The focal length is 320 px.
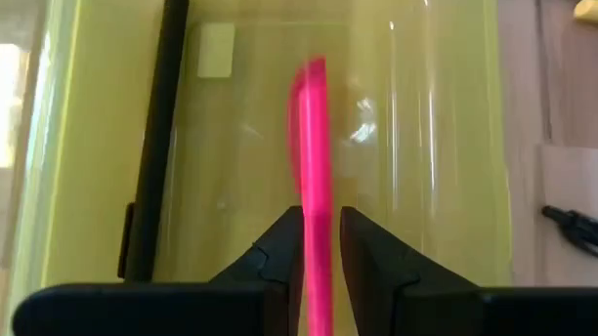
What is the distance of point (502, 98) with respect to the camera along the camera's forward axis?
145 millimetres

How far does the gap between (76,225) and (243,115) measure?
8.0cm

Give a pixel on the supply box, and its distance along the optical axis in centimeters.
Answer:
(432, 166), 13.8 centimeters

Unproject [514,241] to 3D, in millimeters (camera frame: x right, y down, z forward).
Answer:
(94, 32, 137)

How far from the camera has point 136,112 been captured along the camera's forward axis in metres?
0.130

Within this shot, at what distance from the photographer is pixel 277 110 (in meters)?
0.136

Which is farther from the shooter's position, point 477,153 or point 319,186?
point 477,153

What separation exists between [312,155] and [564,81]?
0.128m

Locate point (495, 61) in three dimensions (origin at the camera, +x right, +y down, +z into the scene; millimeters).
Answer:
(92, -50, 147)

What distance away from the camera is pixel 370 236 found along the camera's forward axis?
0.081 meters

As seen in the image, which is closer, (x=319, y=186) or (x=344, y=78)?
(x=319, y=186)

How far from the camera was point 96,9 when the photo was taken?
0.131 meters

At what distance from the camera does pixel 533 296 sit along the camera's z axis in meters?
0.035

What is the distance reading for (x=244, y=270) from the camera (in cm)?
6.4

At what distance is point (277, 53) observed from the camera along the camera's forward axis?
5.46 inches

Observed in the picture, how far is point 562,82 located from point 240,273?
17.1 cm

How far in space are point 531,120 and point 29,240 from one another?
0.221 m
